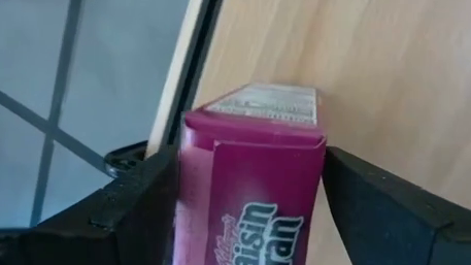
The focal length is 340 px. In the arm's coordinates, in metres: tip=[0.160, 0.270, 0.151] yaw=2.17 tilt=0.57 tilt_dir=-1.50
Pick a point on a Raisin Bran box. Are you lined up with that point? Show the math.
Raisin Bran box: at (249, 183)
Going straight down, the gripper lands at: (252, 160)
Offset right in the picture: about 0.007 m
Offset up in the picture: about -0.001 m
Picture right, in the arm's axes = (cos(yaw), sin(yaw)) = (cos(2.17), sin(2.17)) = (-0.564, 0.826)
Picture up, in the arm's axes = (-sin(yaw), cos(yaw)) = (-0.826, -0.564)
Move = offset right * picture right + offset up * picture up = 0.007 * (-0.564, 0.826) + (-0.001) * (-0.826, -0.564) = (-0.003, 0.006) m
Goal = tip + move = (0.160, 0.270) + (-0.003, 0.006) = (0.157, 0.276) m
Length of the move = sqrt((-0.003)^2 + 0.006^2) = 0.007 m
Lined up (within 0.02 m)? 0.007 < 0.02, so yes
